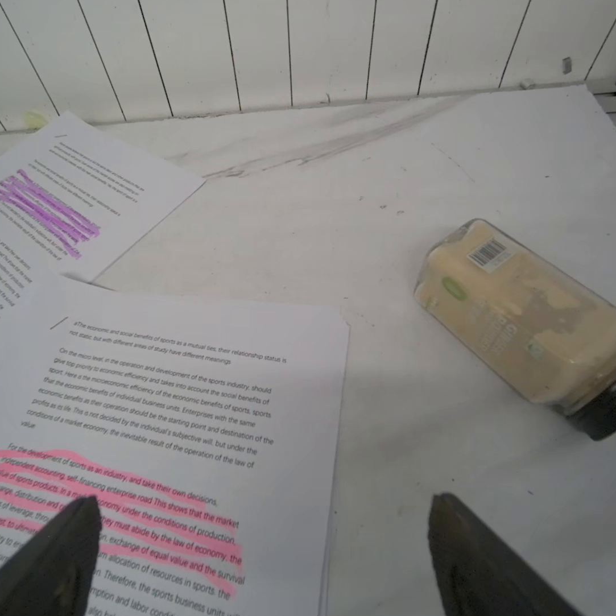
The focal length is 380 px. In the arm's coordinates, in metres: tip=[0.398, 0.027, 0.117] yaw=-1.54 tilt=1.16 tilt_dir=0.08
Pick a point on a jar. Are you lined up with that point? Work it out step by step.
Jar: pixel (539, 321)
Spot straight below the gripper: (283, 571)
Error right in the image ≈ 0.122 m
Error up in the image ≈ 0.084 m
Image right, in the arm's axes = (cos(yaw), sin(yaw)) = (cos(-1.54), sin(-1.54)) = (0.031, -1.000)
Image up, in the arm's axes = (-sin(yaw), cos(yaw)) = (1.000, 0.031)
Move = error right * image right + error up * image up = 0.122 * (0.031, -1.000) + 0.084 * (1.000, 0.031) = (0.088, -0.119) m
Target = tip + move = (0.398, 0.027) + (0.088, -0.119) = (0.486, -0.092) m
Distance to move = sqrt(0.088^2 + (-0.119)^2) = 0.148 m
Lined up (within 0.02 m)? 0.148 >= 0.02, so no
